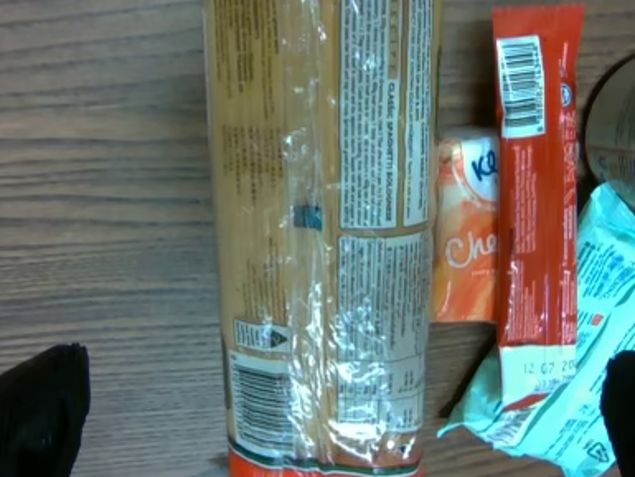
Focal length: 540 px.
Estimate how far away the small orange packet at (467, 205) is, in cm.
21.0
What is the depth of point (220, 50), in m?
0.17
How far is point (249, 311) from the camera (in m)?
0.19
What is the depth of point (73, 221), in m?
0.20
